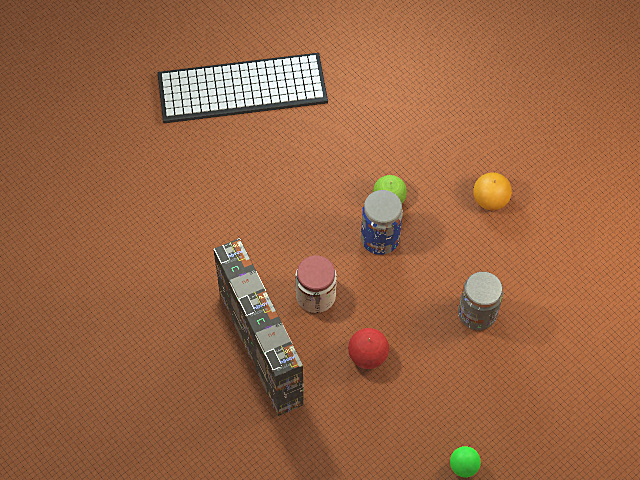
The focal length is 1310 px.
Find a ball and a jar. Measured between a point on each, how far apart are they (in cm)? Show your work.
Ball: pixel (465, 461), depth ≈ 240.2 cm
Jar: pixel (381, 222), depth ≈ 255.0 cm
Gap across the image ≈ 46.4 cm
Depth gap = 255.0 − 240.2 = 14.8 cm
Straight-line distance = √(gap across the image² + depth gap²) = √(46.4² + 14.8²) = 48.7 cm
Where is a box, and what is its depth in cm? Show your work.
Position in the image: (259, 327)
Edges: (221, 246), (298, 406)
Size in pixels = √((298 − 221)² + (406 − 246)²) = 178 px
True size ≈ 33.9 cm
Depth = focal length × true size ÷ size in pixels = 1310 × 33.9 ÷ 178 = 249.5 cm
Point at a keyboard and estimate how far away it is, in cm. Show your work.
Position in the image: (241, 87)
Edges: (160, 97), (323, 77)
Size in pixels = √((323 − 160)² + (97 − 77)²) = 164 px
True size ≈ 35.8 cm
Depth = focal length × true size ÷ size in pixels = 1310 × 35.8 ÷ 164 = 286.0 cm
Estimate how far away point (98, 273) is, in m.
2.644
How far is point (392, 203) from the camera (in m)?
2.568
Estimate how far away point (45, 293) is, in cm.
262.2
